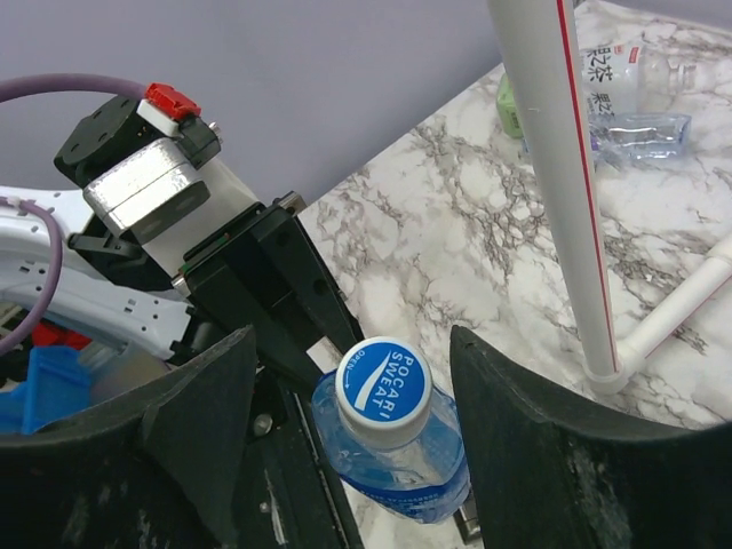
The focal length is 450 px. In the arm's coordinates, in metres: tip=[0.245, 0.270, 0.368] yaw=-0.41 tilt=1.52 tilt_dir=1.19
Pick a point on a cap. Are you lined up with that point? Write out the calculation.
Cap: at (382, 376)
Going straight down, the gripper lands at: (535, 511)
Gap right in the picture ≈ 0.011 m (measured in the arm's xy plane; from this camera angle, the point appears left of the landing spot)
Gap up in the picture ≈ -0.018 m (measured in the arm's xy plane; from this camera angle, the point appears above the landing spot)
Picture right, in the arm's axes = (cos(yaw), sin(yaw)) = (cos(-0.41), sin(-0.41)) = (0.917, -0.399)
Picture up, in the arm's axes = (-sin(yaw), cos(yaw)) = (0.399, 0.917)
Move = gap right × picture right + gap up × picture up = 0.011 × (0.917, -0.399) + (-0.018) × (0.399, 0.917) = (0.003, -0.021) m
Target = tip + move = (0.245, 0.270) + (0.003, -0.021) = (0.248, 0.249) m
Distance to move = √(0.003² + (-0.021)²) = 0.021 m
Lined up (within 0.02 m)? 0.021 ≥ 0.02, so no
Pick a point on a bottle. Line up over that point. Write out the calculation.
Bottle: at (387, 426)
Going straight down, the gripper lands at: (535, 511)
Gap right in the picture ≈ 0.011 m (measured in the arm's xy plane; from this camera angle, the point appears left of the landing spot)
Gap up in the picture ≈ -0.031 m (measured in the arm's xy plane; from this camera angle, the point appears above the landing spot)
Picture right, in the arm's axes = (cos(yaw), sin(yaw)) = (cos(-0.41), sin(-0.41)) = (0.917, -0.399)
Picture up, in the arm's axes = (-sin(yaw), cos(yaw)) = (0.399, 0.917)
Move = gap right × picture right + gap up × picture up = 0.011 × (0.917, -0.399) + (-0.031) × (0.399, 0.917) = (-0.002, -0.033) m
Target = tip + move = (0.245, 0.270) + (-0.002, -0.033) = (0.243, 0.237) m
Distance to move = √((-0.002)² + (-0.033)²) = 0.033 m
Already lined up (within 0.02 m)? 0.033 ≥ 0.02, so no
